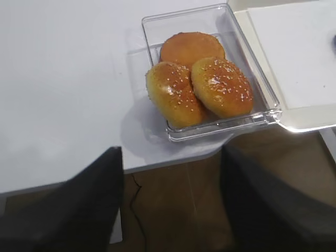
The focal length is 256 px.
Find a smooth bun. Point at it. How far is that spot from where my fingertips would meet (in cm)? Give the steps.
Where the fingertips would meet: pixel (170, 173), depth ≈ 12.1 cm
Smooth bun: pixel (192, 47), depth ≈ 36.6 cm
Forward = object depth − fingertip depth = 36.6 − 12.1 = 24.5 cm
Right of the fingertips ≈ 3.2 cm
Down from the fingertips ≈ -12.3 cm
Straight-line distance = √(forward² + right² + down²) = √(24.5² + 3.2² + (-12.3)²) = 27.6 cm
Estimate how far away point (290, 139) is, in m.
1.22
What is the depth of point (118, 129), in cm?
34.9
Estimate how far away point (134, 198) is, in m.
1.10
